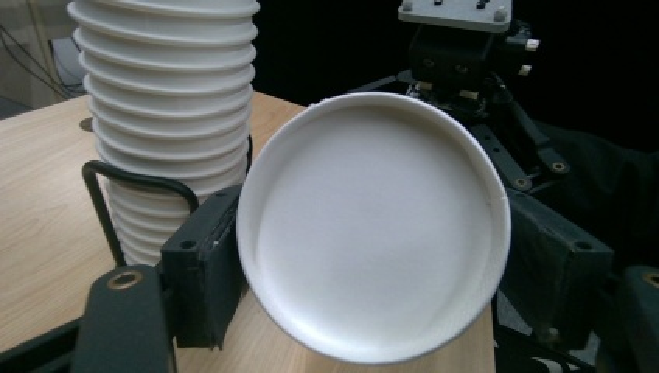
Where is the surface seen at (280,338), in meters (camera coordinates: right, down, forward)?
(-0.038, 0.115, 0.255)

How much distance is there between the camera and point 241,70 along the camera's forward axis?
0.611 feet

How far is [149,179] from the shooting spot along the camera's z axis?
0.181 meters

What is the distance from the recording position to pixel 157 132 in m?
0.170

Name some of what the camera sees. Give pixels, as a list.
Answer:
- black wire holder (101, 205)

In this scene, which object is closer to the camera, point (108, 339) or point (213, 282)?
point (108, 339)

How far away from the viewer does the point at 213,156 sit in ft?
0.624

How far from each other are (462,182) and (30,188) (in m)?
0.415

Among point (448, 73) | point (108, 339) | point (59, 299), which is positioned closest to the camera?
point (108, 339)

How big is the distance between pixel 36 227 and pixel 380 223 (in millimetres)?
348

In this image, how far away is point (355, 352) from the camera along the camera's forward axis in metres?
0.073

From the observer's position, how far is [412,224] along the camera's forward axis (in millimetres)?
79

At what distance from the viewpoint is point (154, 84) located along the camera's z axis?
16.0cm

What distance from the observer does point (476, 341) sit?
0.284 meters

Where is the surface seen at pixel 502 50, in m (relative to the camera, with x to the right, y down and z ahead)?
(0.086, -0.068, 0.166)

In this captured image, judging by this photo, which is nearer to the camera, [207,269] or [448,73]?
[207,269]

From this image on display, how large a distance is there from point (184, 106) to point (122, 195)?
0.073 meters

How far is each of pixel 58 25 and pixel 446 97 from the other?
5.801 feet
